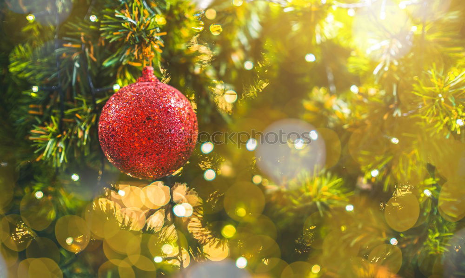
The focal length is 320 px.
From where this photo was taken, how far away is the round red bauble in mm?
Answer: 220
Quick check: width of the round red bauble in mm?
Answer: 69
